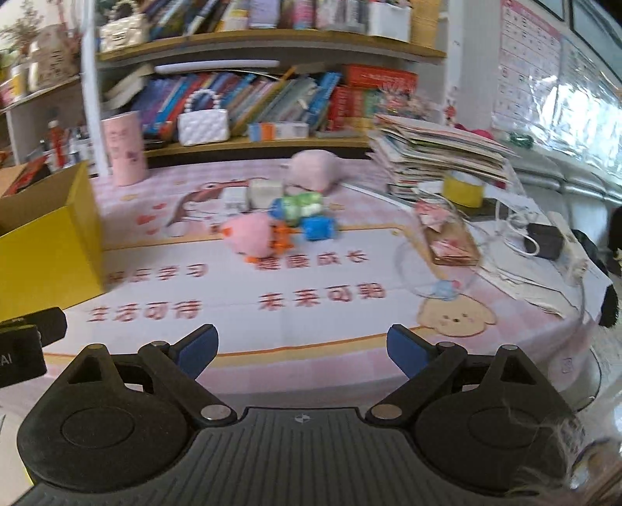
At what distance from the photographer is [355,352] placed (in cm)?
24.9

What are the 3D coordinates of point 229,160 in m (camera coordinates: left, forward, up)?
(0.190, 0.715, 0.259)

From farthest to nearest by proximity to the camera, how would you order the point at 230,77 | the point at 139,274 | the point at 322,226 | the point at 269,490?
the point at 230,77, the point at 322,226, the point at 139,274, the point at 269,490

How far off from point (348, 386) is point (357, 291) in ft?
0.388

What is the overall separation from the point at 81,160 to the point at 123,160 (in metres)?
0.333

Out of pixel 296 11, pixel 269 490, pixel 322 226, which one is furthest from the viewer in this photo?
pixel 296 11

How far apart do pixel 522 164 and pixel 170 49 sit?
4.220 ft

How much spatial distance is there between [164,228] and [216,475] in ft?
1.407

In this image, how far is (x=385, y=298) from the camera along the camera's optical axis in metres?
0.307

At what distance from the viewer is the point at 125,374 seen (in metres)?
0.073

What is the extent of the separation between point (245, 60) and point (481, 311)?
73.0 centimetres

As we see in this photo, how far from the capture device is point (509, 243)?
1.254 ft

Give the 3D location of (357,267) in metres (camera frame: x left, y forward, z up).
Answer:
(-0.068, 0.348, -0.011)

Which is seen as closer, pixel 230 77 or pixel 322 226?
pixel 322 226

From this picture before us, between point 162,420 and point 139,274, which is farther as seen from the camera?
point 139,274

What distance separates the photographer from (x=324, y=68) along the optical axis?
70.8cm

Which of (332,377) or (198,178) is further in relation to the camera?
(198,178)

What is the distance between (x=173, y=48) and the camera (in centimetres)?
56.2

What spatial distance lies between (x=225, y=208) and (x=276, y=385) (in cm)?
29.6

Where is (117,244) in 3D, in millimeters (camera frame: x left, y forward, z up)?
(276, 373, 22)

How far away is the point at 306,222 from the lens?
0.387 m

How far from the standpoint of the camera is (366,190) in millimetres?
530

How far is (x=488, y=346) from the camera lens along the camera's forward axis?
0.248m
